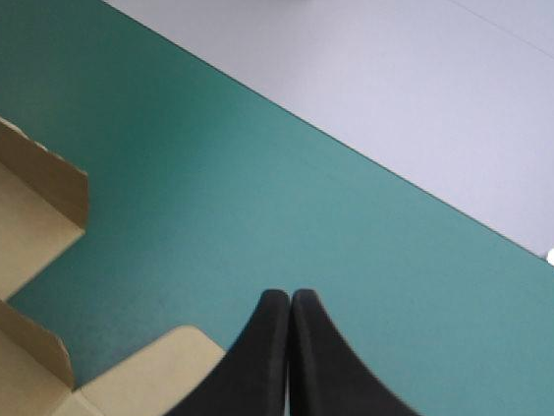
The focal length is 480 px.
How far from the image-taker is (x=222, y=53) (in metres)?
1.331

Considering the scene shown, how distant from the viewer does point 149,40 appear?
557 mm

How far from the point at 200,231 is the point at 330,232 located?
0.136 metres

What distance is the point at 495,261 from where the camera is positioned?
21.72 inches

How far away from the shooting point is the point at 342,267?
0.502 meters

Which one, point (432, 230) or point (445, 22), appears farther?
point (445, 22)

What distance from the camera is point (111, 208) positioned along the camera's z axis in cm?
46.8

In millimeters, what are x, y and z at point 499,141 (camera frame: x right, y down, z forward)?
(600, -180, 1305)

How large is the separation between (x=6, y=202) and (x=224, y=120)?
8.93 inches

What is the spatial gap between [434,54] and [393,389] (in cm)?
117.5

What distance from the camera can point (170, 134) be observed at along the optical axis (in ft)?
1.689

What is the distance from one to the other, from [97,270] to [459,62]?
1.266 m

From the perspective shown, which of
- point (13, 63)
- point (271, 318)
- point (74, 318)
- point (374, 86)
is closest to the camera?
point (271, 318)

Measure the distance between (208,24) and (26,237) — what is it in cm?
106.6

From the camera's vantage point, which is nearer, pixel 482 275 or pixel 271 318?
pixel 271 318

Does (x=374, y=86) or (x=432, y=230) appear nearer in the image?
(x=432, y=230)

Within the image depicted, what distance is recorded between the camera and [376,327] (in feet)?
1.595

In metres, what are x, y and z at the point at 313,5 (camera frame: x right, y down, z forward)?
(0.113, -0.621, 1.481)

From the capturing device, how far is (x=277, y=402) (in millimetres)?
75

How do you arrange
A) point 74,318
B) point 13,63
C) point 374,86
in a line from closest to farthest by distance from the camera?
1. point 74,318
2. point 13,63
3. point 374,86

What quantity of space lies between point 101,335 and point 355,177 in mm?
307

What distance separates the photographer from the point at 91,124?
498 millimetres

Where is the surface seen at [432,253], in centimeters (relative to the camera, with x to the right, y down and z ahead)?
(17.2, 5.0, 53.6)
